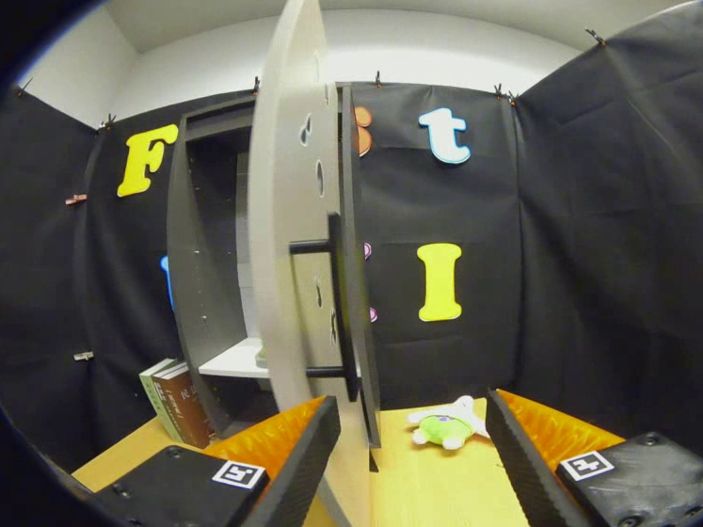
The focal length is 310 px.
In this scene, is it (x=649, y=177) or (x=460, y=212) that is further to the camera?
(x=460, y=212)

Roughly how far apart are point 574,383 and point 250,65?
6.118 ft

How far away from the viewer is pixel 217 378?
629 millimetres

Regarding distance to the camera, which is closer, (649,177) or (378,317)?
(649,177)

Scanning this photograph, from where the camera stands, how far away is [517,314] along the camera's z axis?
1.006m

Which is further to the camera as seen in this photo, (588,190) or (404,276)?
(404,276)

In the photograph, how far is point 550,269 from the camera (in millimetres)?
909

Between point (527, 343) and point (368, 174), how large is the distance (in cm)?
89.8

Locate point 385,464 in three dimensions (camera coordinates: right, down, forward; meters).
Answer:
(0.051, 0.528, 0.564)

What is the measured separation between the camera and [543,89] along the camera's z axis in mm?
785

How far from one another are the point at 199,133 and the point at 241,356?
570 mm

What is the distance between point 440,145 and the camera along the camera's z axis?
98.9 cm

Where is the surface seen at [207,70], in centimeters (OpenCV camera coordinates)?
(-70.0, -96.3, 99.3)

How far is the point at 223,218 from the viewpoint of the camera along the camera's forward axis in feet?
2.539

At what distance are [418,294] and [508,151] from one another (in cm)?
71.5

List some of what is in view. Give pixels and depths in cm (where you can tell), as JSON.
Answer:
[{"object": "cabinet", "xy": [200, 276], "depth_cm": 64.3}, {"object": "light wooden tabletop", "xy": [439, 501]}, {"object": "plush toy", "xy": [445, 425], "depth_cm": 62.1}]

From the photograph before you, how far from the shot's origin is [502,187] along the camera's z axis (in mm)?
995

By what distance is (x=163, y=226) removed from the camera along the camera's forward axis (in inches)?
38.12
